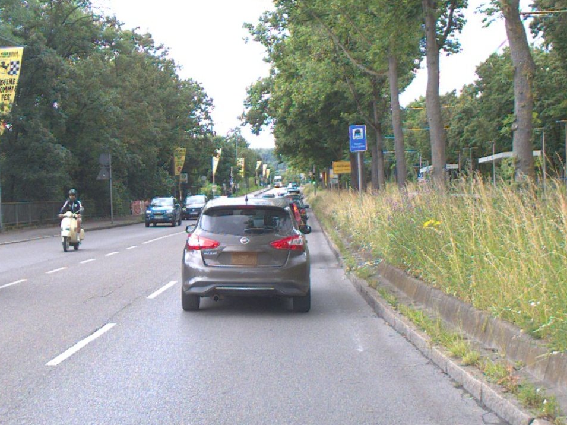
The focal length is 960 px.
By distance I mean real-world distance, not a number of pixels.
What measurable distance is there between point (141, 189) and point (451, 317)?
67.7 meters

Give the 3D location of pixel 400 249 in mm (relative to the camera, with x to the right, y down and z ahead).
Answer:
(1719, 514, 14417)

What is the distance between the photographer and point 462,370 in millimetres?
8441

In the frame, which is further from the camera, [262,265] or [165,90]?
[165,90]

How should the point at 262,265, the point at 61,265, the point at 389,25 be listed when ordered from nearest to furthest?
the point at 262,265
the point at 61,265
the point at 389,25

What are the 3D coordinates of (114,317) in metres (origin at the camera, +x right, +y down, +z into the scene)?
(-2.17, 1.29, 12.17)

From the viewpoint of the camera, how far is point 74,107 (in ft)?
165

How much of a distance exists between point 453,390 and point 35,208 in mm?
39852

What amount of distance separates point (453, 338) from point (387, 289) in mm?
4468

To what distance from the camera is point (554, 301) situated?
25.2 feet

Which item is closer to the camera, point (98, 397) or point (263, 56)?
point (98, 397)

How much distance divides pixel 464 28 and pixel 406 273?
420 inches

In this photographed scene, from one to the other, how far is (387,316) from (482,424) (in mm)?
5774

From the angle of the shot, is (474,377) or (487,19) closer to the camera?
(474,377)

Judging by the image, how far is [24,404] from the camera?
6993mm

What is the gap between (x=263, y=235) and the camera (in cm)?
1256

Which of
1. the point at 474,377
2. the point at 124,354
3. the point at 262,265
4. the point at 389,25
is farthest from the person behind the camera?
the point at 389,25

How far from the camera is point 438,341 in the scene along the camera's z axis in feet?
31.0

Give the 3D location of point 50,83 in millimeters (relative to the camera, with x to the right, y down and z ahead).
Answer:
(-11468, -6089, 46463)

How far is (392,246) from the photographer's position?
1561 centimetres

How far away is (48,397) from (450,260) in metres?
5.35

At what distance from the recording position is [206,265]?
12.4 meters

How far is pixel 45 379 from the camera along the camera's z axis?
317 inches
